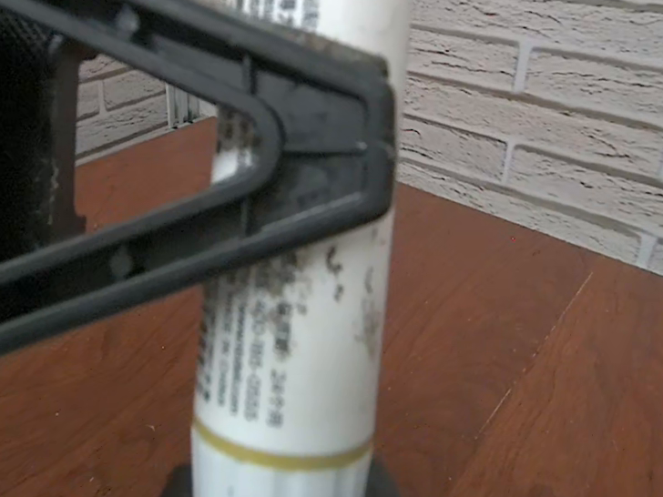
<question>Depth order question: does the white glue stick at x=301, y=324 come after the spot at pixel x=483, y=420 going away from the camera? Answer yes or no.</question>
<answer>No.</answer>
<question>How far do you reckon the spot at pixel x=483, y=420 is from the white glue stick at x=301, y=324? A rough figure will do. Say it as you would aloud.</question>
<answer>Fourteen inches.</answer>
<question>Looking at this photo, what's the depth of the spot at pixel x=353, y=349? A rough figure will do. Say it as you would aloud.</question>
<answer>Three inches.</answer>
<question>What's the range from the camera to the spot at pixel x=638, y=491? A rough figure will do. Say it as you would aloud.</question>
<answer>Fifteen inches.</answer>
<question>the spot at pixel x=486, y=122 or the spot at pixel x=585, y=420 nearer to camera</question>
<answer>The spot at pixel x=585, y=420.</answer>
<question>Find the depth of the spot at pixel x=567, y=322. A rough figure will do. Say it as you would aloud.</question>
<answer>Twenty inches.</answer>
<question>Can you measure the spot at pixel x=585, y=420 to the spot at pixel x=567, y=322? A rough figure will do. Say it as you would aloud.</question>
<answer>Four inches.</answer>
